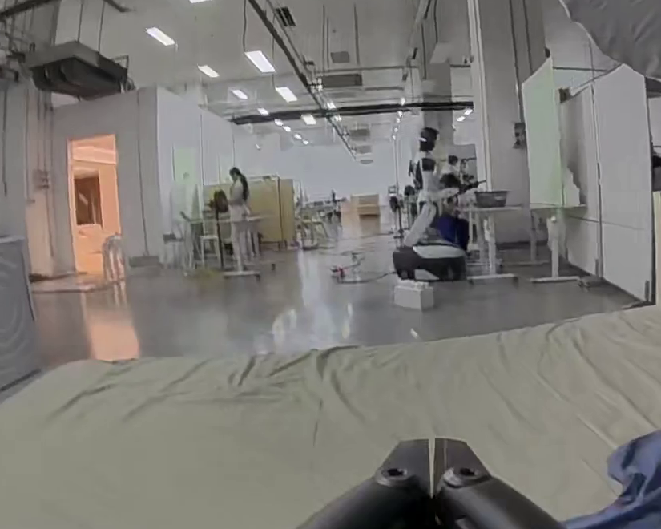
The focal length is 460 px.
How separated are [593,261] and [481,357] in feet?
10.432

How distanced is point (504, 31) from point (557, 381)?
629.6 centimetres

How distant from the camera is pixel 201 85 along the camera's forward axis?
8.039 m

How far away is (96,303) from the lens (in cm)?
500.7

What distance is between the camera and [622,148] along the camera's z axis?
109.10 inches

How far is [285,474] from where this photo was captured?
67.8 cm

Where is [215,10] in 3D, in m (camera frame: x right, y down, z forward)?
(-2.141, -4.228, 6.916)

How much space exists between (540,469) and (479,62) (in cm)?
634.1

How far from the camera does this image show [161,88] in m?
7.098

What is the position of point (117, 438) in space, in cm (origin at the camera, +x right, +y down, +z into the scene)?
(-43.6, 33.9, 82.2)

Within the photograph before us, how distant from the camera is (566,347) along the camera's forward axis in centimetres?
103.4

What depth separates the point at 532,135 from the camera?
437.7 centimetres

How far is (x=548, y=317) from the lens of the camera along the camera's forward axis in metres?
2.828

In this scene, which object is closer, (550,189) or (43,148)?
(550,189)

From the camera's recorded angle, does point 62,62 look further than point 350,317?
Yes

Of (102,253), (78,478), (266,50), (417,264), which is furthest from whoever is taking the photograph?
(266,50)

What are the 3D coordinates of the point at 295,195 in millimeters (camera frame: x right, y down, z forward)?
(-598, -1119, 7511)

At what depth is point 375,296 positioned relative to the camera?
4.121 metres

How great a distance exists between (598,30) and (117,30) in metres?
7.953

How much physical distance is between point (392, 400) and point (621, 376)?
49.6 centimetres

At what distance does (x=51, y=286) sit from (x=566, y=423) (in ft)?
24.321

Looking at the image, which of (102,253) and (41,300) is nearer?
(41,300)

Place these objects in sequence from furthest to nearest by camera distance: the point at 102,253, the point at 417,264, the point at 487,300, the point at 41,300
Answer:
the point at 102,253, the point at 41,300, the point at 417,264, the point at 487,300
